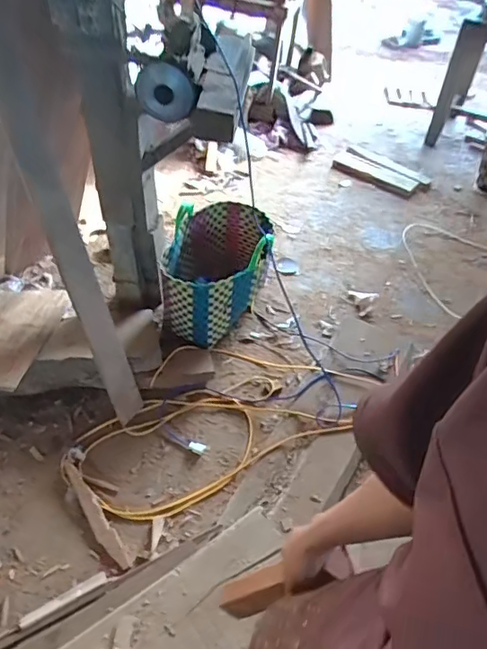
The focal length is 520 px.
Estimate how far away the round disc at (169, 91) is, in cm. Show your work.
Endpoints: (165, 60), (166, 123)
Actual size ~ 14.9 cm
Size in pixels = sqrt((166 - 165)**2 + (123 - 60)**2) = 63 px
Distance from the camera = focal length * actual size / size in pixels = 520 * 14.9 / 63 = 123.0 cm
